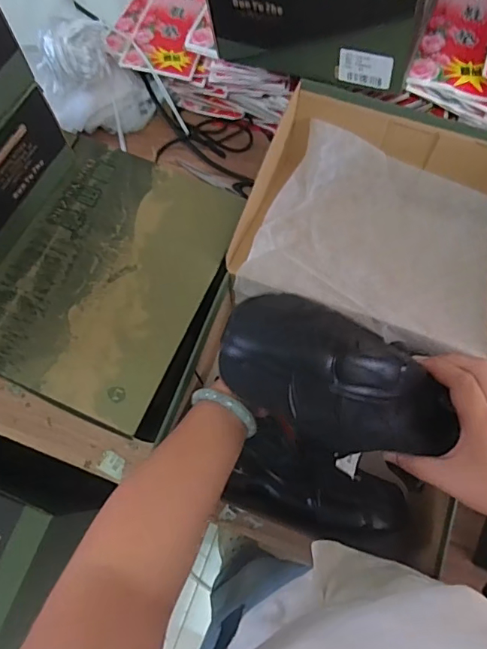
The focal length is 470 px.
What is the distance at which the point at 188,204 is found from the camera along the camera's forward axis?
1.958 feet

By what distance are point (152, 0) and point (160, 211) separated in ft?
1.51

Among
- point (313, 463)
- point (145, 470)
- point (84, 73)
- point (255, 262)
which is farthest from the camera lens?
point (84, 73)

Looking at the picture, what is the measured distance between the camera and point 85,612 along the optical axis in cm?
27.9

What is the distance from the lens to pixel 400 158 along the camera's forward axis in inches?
25.91

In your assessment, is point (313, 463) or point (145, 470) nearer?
point (145, 470)

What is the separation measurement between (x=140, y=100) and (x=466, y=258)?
0.58 m

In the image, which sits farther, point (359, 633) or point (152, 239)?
point (152, 239)

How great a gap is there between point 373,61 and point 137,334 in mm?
433

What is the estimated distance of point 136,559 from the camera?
12.30 inches

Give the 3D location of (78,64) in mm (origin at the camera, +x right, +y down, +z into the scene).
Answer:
(-252, -396, 720)

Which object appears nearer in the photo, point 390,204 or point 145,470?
point 145,470

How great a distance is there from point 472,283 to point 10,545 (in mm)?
657

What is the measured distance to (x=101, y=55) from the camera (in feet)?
2.46

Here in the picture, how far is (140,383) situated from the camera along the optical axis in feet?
1.75

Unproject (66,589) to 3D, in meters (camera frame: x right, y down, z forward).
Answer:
(-0.112, 0.167, 0.297)

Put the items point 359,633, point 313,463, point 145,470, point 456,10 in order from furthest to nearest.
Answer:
point 456,10 > point 313,463 > point 145,470 > point 359,633

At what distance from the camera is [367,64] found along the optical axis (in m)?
0.57

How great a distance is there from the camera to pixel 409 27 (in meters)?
0.52

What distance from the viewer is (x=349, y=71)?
59.1 centimetres

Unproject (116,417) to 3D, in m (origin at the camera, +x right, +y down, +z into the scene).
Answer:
(-0.141, 0.102, 0.520)

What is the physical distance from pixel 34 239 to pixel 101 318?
14.2 cm

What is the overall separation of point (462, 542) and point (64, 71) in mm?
875
